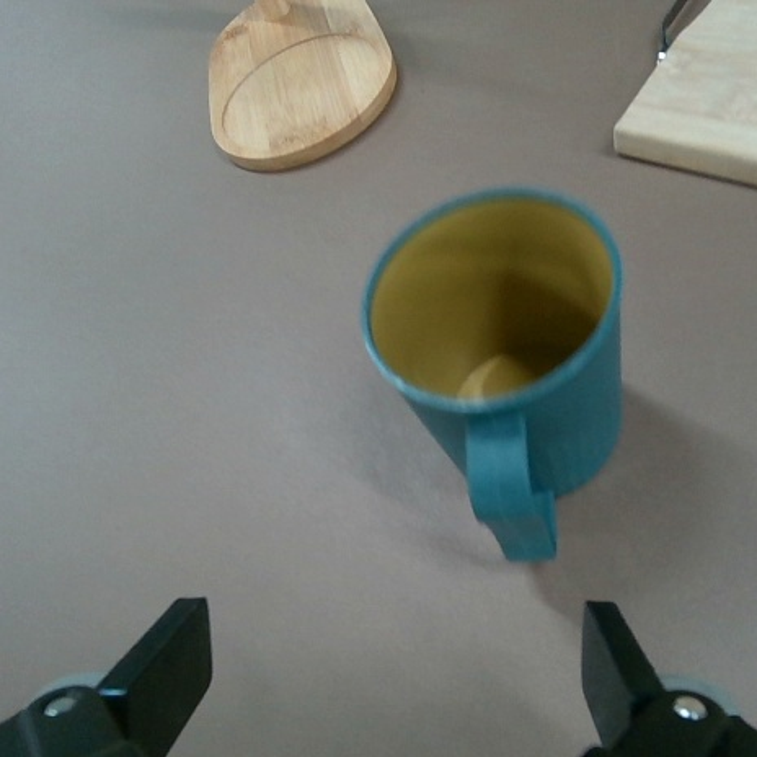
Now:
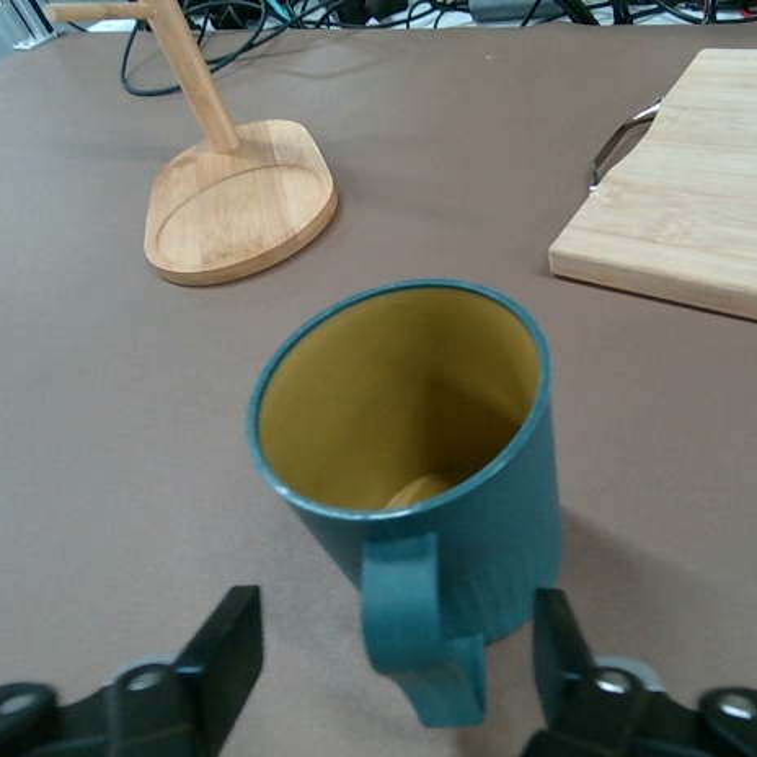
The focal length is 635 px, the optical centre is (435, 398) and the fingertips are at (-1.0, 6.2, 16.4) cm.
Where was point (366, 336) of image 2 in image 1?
[452, 243]
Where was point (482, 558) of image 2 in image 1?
[558, 434]
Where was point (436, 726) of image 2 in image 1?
[516, 560]
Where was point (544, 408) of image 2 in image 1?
[615, 313]
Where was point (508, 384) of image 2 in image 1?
[581, 283]
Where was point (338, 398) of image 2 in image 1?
[429, 296]
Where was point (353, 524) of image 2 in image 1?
[461, 414]
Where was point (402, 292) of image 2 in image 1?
[484, 204]
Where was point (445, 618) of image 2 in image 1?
[531, 481]
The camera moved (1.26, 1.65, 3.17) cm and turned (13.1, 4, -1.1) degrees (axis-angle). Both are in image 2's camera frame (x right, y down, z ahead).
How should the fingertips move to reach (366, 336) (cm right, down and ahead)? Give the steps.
Match in image 1: (452, 243)
Lens distortion: small
Corrected for the turn = (452, 243) rotated by (-13.1, -4, 1.1) degrees = (409, 391)
Shift in y = 391 - 336 = 55 px
Pixels from centre = 391 - 398 = -7 px
Depth = (focal length × move down - pixels from centre × move ahead) / shift = (635 × 1.65 - (-7) × 3.17) / 55 = (1047.75 - (-22.19)) / 55 = 1069.94 / 55 = 19.5 cm
Right of the camera = (x - centre x) × depth / focal length = (366 - 435) × 19.5 / 635 = -2.1 cm
Down from the camera = (y - centre y) × depth / focal length = (336 - 398) × 19.5 / 635 = -1.9 cm
Offset = (right, down, depth) - fingertips = (-2.1, -1.9, 19.5) - (-1.0, 6.2, 16.4) = (-1.1, -8.1, 3.1) cm
Would closing now pinch that exact spot? no
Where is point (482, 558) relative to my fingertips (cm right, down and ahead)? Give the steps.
Match in image 1: (558, 434)
Lens distortion: small
Corrected for the turn = (558, 434) rotated by (-13.1, -4, 1.1) degrees = (514, 585)
Shift in x = 514 - 482 = 32 px
Pixels from centre = 514 - 435 = 79 px
Depth = (focal length × move right - pixels from centre × move ahead) / shift = (635 × 1.26 - 79 × 3.17) / 32 = (800.1 - 250.43) / 32 = 549.67 / 32 = 17.2 cm
Right of the camera = (x - centre x) × depth / focal length = (482 - 435) × 17.2 / 635 = 1.3 cm
Down from the camera = (y - centre y) × depth / focal length = (558 - 398) × 17.2 / 635 = 4.3 cm
Offset = (right, down, depth) - fingertips = (1.3, 4.3, 17.2) - (-1.0, 6.2, 16.4) = (2.3, -1.9, 0.8) cm
Would closing now pinch that exact spot? maybe
